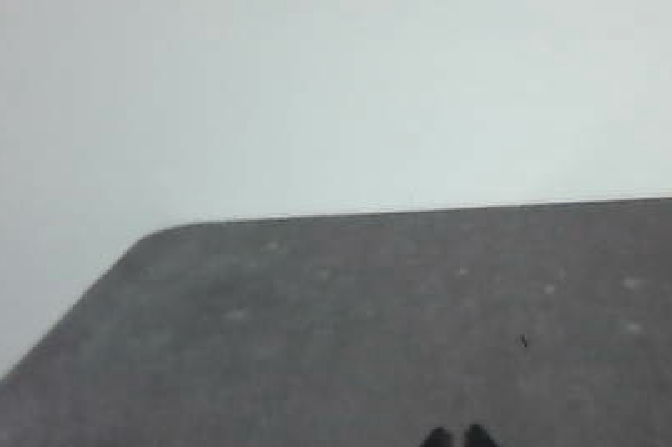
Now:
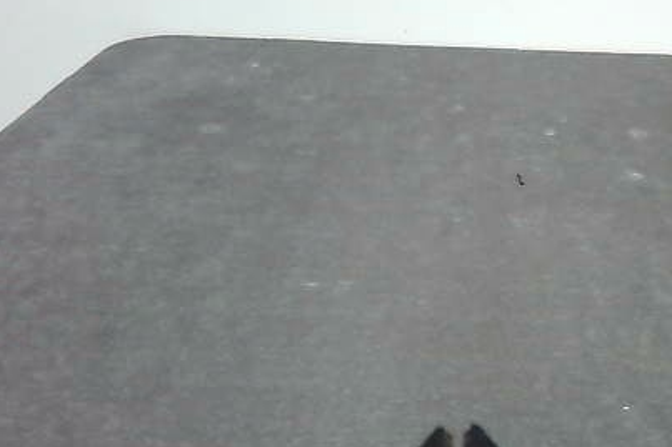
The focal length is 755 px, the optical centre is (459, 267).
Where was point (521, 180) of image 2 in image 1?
[525, 342]
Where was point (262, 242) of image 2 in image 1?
[287, 430]
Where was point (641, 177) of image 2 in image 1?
[638, 329]
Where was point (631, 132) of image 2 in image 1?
[626, 282]
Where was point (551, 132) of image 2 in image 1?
[551, 289]
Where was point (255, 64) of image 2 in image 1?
[274, 244]
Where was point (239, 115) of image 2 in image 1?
[261, 299]
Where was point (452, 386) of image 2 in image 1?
out of view
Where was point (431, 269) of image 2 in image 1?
hidden
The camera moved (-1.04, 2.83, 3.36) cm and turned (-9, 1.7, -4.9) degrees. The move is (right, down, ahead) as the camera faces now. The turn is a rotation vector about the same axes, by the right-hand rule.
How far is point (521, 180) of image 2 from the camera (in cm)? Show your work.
In image 1: (525, 342)
Lens distortion: small
Corrected for the turn = (525, 342) rotated by (9, -1.7, 4.9) degrees = (501, 228)
Shift in y = 228 - 180 = 48 px
Pixels from centre = 228 - 267 = -39 px
Depth = (focal length * move down - pixels from centre * move ahead) / shift = (755 * 2.83 - (-39) * 3.36) / 48 = (2136.65 - (-131.04)) / 48 = 2267.69 / 48 = 47.2 cm
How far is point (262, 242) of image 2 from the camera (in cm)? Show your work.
In image 1: (287, 430)
Lens distortion: small
Corrected for the turn = (287, 430) rotated by (9, -1.7, 4.9) degrees = (259, 294)
Shift in y = 294 - 242 = 52 px
Pixels from centre = 294 - 267 = 27 px
Depth = (focal length * move down - pixels from centre * move ahead) / shift = (755 * 2.83 - 27 * 3.36) / 52 = (2136.65 - 90.72) / 52 = 2045.93 / 52 = 39.3 cm
